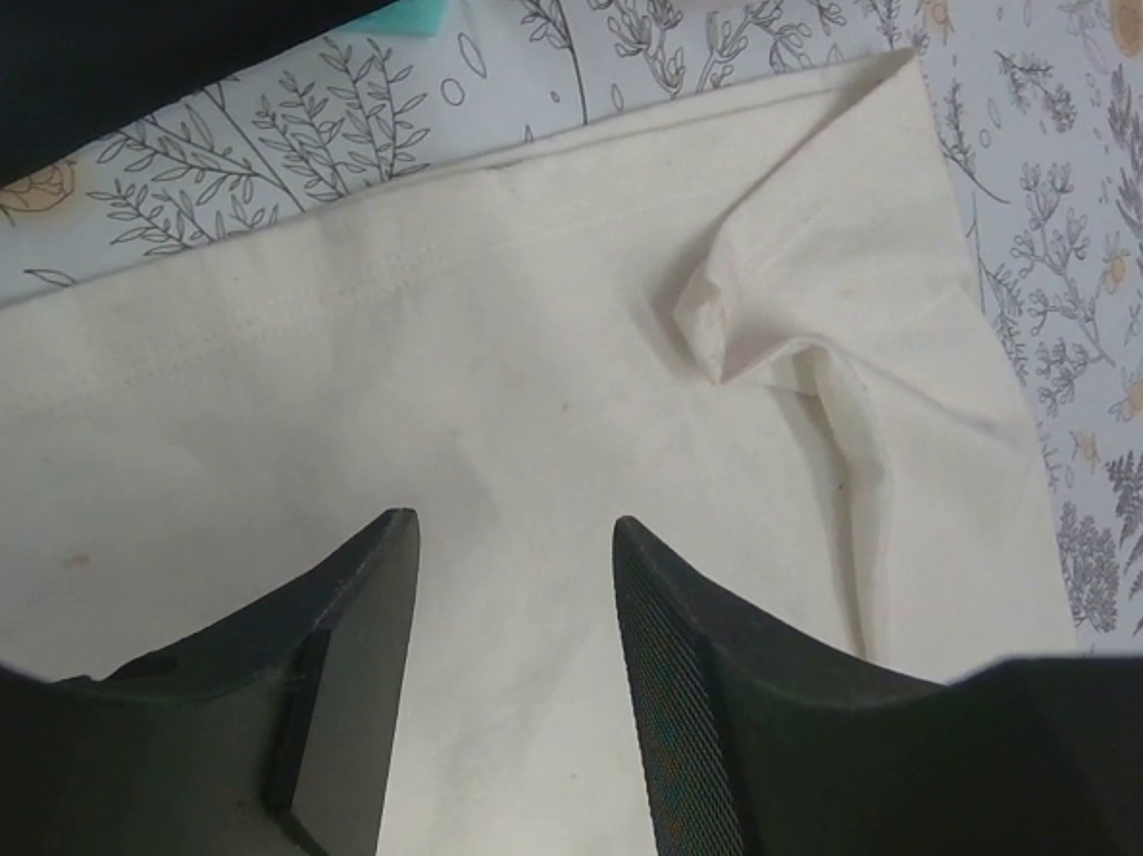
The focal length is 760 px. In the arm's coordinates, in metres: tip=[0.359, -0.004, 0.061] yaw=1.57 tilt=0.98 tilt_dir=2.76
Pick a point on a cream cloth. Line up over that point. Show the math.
Cream cloth: pixel (149, 443)
Where the gripper would land: (432, 516)
Error right in the image ~ -0.062 m
Error up in the image ~ 0.017 m
Image right, in the arm's axes = (cos(yaw), sin(yaw)) = (cos(1.57), sin(1.57)) = (0.001, 1.000)
Image up, in the arm's axes = (-sin(yaw), cos(yaw)) = (-1.000, 0.001)
Move = error right * image right + error up * image up = -0.062 * (0.001, 1.000) + 0.017 * (-1.000, 0.001) = (-0.017, -0.062) m
New position = tip + move = (0.359, -0.004) + (-0.017, -0.062) = (0.342, -0.066) m
Length of the move = sqrt((-0.017)**2 + (-0.062)**2) = 0.064 m
Lined up already (within 0.02 m)? 0.064 >= 0.02, so no
